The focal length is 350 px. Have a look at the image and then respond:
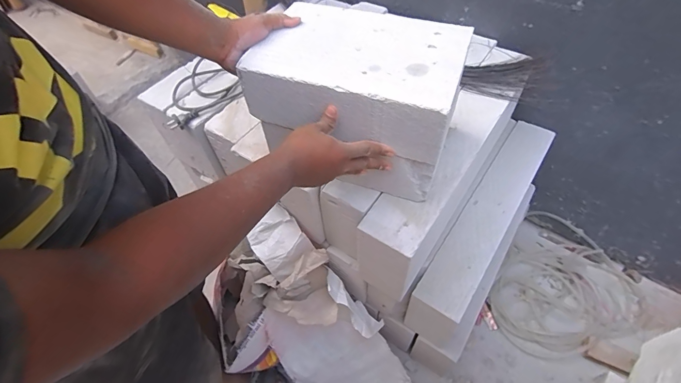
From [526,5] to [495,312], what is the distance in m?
0.80

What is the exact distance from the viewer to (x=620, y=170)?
0.87 metres

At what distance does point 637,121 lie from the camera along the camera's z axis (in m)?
0.77

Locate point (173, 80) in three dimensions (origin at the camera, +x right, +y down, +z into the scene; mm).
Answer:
(-393, -261, 825)

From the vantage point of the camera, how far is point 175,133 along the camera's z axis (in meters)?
0.81

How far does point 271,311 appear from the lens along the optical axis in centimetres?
79.5

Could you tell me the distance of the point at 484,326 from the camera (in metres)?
1.02

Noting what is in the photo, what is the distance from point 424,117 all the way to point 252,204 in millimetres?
232

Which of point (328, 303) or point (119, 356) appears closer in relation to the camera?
point (119, 356)

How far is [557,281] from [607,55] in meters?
0.65

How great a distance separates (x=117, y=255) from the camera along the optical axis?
267 millimetres

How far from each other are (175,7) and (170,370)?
45.7cm

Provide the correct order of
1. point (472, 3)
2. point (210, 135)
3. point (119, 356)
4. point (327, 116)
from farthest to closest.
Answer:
point (472, 3), point (210, 135), point (327, 116), point (119, 356)

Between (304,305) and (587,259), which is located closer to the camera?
(304,305)

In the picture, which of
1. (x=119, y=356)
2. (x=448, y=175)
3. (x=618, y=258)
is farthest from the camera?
(x=618, y=258)

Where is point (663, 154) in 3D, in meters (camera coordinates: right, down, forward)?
(0.723, -0.082, 0.784)

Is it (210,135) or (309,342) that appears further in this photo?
(309,342)

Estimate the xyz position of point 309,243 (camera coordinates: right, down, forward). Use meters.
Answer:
(-0.065, 0.110, 0.741)

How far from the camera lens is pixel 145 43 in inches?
79.37

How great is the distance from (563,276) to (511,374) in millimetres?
338

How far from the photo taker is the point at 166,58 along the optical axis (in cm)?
200.8

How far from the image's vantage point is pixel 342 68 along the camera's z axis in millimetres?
481
